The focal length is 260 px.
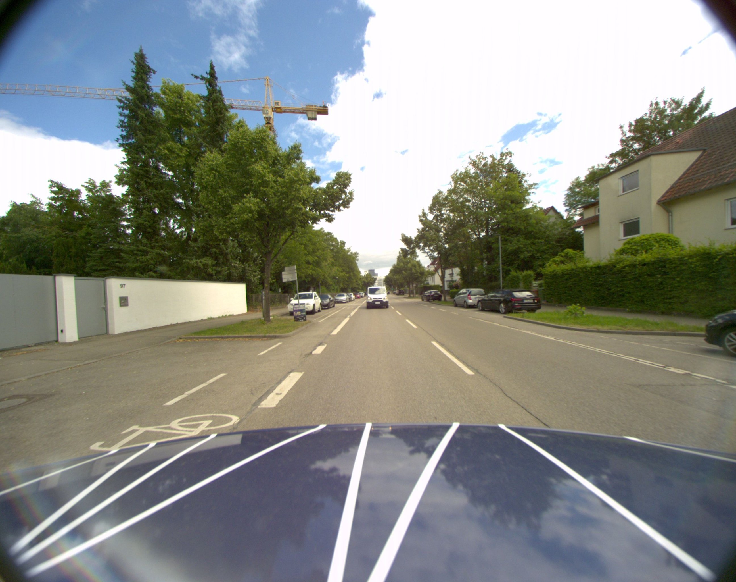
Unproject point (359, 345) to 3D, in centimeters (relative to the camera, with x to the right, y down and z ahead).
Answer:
(-31, 160, 801)

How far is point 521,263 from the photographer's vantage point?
23.5 meters

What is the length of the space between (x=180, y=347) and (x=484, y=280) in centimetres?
2658

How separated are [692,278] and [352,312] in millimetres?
17308

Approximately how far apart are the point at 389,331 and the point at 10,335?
11.3m

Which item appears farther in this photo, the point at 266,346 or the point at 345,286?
the point at 345,286

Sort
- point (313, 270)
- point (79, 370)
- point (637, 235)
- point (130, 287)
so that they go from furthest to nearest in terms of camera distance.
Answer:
point (313, 270), point (637, 235), point (130, 287), point (79, 370)

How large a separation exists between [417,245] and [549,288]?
1410 centimetres

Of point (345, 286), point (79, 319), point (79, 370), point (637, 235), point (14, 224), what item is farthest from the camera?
point (345, 286)

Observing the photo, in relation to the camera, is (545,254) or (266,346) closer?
(266,346)

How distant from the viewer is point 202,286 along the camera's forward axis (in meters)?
15.2

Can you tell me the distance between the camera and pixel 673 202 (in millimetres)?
14336

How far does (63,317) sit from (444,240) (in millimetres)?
28127

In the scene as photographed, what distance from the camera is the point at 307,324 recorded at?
41.1ft

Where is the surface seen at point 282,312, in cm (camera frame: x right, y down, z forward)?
(-707, 153, 2097)

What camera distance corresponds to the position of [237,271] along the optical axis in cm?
2019

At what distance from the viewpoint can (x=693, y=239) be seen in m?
13.5

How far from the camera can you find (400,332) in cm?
1005

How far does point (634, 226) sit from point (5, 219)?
4113cm

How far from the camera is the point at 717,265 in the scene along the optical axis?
8.99 metres

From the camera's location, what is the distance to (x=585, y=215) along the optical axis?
1995cm

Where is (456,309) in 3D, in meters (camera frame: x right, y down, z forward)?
(7.00, 1.21, 20.87)

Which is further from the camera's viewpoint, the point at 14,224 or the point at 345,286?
the point at 345,286
